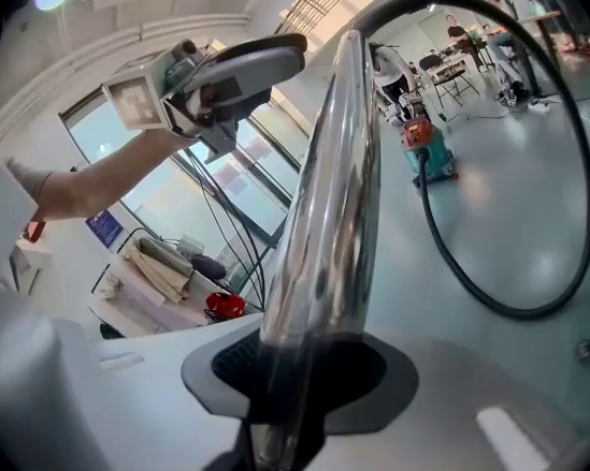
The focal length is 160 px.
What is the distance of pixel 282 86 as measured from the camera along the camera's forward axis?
2873mm

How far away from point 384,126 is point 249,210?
11.481ft

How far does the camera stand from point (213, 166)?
2.267m

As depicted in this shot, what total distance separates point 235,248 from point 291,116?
3125 millimetres

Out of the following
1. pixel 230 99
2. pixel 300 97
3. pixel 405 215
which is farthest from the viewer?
pixel 300 97

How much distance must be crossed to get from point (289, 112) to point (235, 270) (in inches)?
136.59

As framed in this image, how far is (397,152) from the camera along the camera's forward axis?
1.747 m

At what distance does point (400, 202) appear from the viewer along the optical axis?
1.161 meters

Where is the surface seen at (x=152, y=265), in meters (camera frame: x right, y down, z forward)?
(-1.210, 0.258, 1.130)

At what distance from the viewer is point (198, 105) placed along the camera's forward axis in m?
0.107

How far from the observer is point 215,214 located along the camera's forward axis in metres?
2.217

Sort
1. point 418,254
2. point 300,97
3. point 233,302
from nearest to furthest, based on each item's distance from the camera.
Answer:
point 418,254
point 233,302
point 300,97

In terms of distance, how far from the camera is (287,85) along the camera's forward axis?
2.964 m

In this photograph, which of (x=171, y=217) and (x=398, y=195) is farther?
(x=171, y=217)

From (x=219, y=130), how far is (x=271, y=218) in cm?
257.2

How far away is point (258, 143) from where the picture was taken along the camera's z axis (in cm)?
274.3

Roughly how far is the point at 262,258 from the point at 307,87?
4332mm

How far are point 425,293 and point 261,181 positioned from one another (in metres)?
2.650

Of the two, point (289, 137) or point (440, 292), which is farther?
point (289, 137)

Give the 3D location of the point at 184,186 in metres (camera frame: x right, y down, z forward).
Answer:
(-1.565, -0.689, 2.018)

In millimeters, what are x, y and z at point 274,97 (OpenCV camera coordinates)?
(-480, -3077, 2968)

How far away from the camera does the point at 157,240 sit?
126.0 cm

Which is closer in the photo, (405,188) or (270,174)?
(405,188)
